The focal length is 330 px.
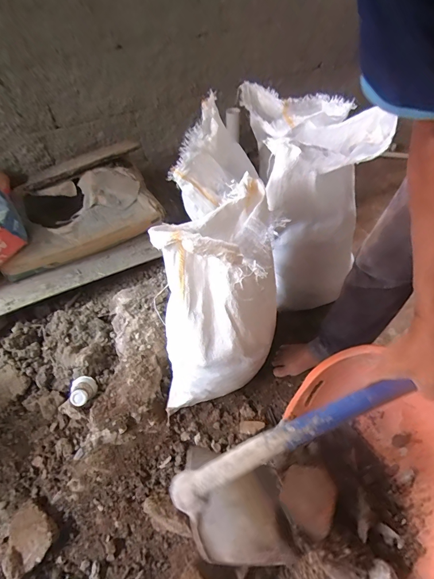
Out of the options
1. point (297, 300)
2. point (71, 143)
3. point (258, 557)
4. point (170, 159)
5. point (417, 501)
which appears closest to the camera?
point (258, 557)

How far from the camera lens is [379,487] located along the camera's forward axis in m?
0.749

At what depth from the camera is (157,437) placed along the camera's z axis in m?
0.848

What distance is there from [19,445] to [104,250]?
2.030 feet

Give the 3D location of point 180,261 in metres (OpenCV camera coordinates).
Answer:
(-0.067, -0.052, 0.614)

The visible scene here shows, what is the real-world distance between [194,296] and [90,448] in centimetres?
46.1

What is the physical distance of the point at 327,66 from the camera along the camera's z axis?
1370 millimetres

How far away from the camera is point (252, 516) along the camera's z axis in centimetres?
60.6

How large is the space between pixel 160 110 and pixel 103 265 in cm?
63.6

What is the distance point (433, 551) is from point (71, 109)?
1.541 m

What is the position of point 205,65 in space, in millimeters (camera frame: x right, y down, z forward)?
(-41, -811, 1208)

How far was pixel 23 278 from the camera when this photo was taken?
1065 millimetres

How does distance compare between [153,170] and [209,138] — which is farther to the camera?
[153,170]

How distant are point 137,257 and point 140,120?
1.744 feet

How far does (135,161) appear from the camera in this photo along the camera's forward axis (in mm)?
1350

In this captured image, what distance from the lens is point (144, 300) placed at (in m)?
1.075

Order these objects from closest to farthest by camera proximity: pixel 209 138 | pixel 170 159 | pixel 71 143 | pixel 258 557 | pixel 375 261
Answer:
pixel 258 557 → pixel 375 261 → pixel 209 138 → pixel 71 143 → pixel 170 159

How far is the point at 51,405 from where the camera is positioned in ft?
2.998

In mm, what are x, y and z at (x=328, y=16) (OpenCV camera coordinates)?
(418, -1020, 1247)

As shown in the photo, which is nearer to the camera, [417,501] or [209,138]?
[417,501]

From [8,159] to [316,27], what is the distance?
4.027ft

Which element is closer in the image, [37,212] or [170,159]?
[37,212]

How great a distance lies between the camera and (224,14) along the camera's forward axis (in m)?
1.115
